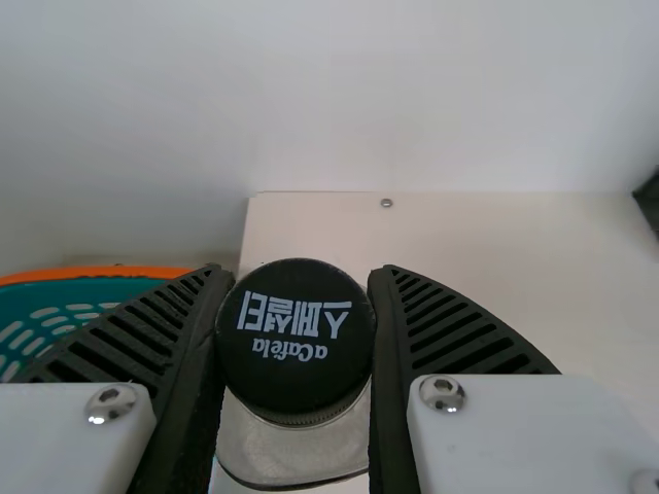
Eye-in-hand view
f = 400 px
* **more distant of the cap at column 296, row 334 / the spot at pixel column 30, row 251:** The spot at pixel column 30, row 251.
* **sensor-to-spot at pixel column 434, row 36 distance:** 13.5 inches.
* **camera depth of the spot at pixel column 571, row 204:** 19.5 inches.
